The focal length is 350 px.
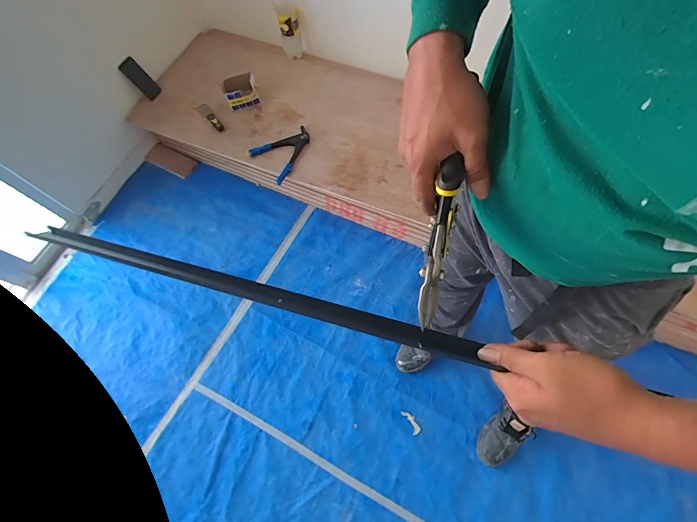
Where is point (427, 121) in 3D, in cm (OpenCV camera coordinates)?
(7.0, -12.3, 30.7)

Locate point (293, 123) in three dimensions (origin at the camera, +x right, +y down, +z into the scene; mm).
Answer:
(-233, -586, 1488)

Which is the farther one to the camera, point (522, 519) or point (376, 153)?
point (376, 153)

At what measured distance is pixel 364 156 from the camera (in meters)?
1.391

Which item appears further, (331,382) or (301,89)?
(301,89)

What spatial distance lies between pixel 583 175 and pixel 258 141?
1.354 metres

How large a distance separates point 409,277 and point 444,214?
111.8 centimetres

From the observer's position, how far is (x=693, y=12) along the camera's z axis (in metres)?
0.148

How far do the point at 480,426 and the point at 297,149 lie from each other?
1.218 m

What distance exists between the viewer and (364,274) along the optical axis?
143.5cm

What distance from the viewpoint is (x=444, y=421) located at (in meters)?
1.201

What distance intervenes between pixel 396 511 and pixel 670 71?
4.209 feet

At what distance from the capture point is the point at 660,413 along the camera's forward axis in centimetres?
24.0

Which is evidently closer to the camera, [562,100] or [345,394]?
[562,100]

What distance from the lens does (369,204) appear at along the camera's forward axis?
130.4 cm

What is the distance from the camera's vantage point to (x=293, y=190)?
154.1 centimetres

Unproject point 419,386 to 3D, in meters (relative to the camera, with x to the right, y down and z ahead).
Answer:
(0.255, 0.452, 1.255)

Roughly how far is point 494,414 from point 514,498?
24.5cm

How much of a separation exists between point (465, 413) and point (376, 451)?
33.1 centimetres

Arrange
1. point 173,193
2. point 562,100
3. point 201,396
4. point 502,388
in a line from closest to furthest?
1. point 562,100
2. point 502,388
3. point 201,396
4. point 173,193

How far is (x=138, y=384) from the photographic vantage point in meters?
1.309

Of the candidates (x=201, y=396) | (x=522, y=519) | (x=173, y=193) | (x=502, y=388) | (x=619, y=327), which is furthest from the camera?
(x=173, y=193)

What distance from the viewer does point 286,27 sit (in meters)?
1.479
